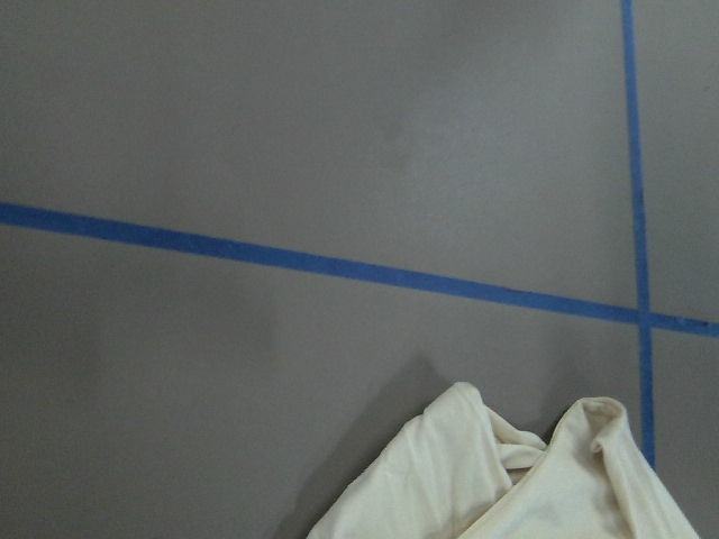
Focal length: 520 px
the point at column 408, row 131 observed depth: 0.302 metres
the point at column 328, row 509 depth: 0.248 metres
camera proximity the point at column 48, row 119 vs the point at column 698, row 282: the point at column 48, row 119
the point at column 21, row 135 distance to camera: 0.238 metres
the point at column 455, row 431 depth (from camera): 0.253 metres
